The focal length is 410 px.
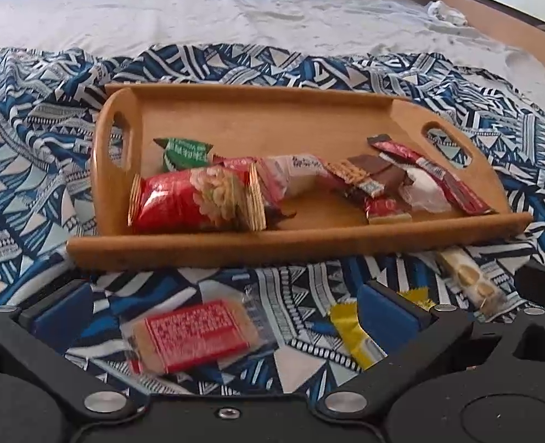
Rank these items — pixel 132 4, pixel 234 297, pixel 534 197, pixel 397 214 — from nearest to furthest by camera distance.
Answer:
pixel 234 297, pixel 397 214, pixel 534 197, pixel 132 4

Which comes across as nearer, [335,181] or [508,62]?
[335,181]

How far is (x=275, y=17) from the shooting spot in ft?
2.895

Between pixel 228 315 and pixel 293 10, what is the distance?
37.29 inches

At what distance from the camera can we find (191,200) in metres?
0.247

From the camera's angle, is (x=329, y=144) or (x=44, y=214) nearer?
(x=44, y=214)

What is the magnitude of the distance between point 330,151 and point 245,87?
0.423ft

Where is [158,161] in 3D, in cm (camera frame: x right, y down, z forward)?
(-9.6, -5.1, 33.4)

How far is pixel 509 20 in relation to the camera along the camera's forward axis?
112.8 cm

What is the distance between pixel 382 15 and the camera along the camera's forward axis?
1.077m

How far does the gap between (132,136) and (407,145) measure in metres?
0.287

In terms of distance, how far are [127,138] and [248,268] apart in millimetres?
173

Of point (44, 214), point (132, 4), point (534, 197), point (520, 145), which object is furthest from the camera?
point (132, 4)

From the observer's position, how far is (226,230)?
0.252 metres

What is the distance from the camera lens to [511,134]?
52.8cm

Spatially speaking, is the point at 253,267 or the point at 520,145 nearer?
the point at 253,267

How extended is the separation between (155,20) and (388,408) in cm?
84.8

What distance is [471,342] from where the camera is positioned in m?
0.085

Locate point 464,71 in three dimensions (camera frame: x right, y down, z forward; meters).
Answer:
(0.406, -0.298, 0.741)

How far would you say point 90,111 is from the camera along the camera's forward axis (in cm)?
39.2

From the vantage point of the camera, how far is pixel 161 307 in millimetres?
219

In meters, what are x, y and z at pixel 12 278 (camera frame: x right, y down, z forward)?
(-0.158, 0.039, 0.214)

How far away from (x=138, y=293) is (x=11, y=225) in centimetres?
11.6
